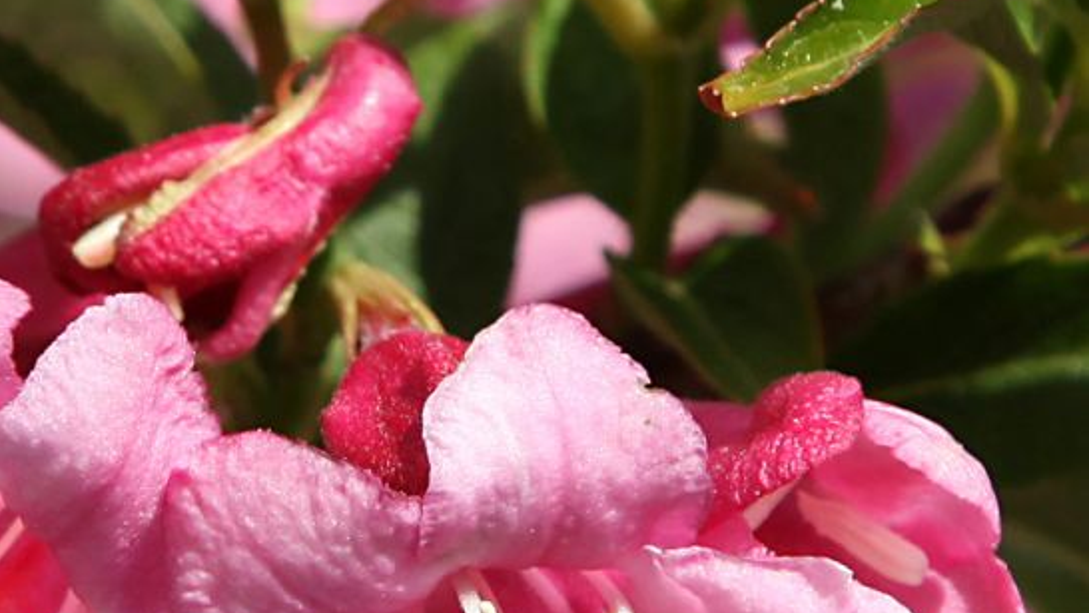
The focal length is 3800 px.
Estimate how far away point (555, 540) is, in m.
0.16
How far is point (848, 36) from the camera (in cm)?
15.3
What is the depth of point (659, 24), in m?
0.18
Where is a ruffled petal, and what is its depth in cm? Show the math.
Location: (102, 450)
Endpoints: (94, 606), (114, 298)
Size in the image = √((114 − 94)² + (606 − 298)²) = 309 px
Real size ≈ 1.2 cm
Distance = focal length × real size ÷ size in the image = 3800 × 1.2 ÷ 309 = 14.8 cm
